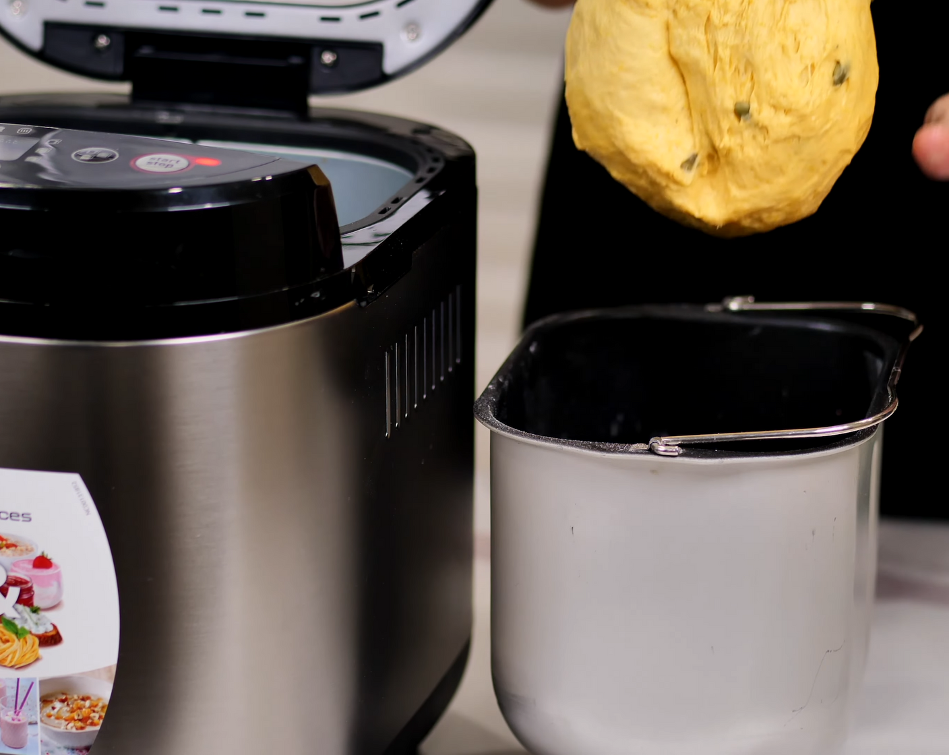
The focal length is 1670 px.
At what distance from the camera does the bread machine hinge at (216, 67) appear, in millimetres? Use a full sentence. Along the camera's viewing axis, the bread machine hinge at (216, 67) is 753 millimetres out.
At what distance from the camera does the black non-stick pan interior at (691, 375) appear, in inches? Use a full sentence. From the viewpoint of this photo, the black non-stick pan interior at (691, 375) is 28.8 inches away.
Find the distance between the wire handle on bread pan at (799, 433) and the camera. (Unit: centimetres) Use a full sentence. The z-distance from the camera to the wire handle on bread pan at (799, 433) is 58.2 centimetres.
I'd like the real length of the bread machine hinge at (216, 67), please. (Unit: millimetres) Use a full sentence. Physically, the bread machine hinge at (216, 67) is about 155 millimetres in length.
